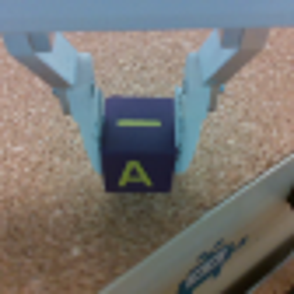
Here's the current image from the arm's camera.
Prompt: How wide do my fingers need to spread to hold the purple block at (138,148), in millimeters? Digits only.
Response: 35

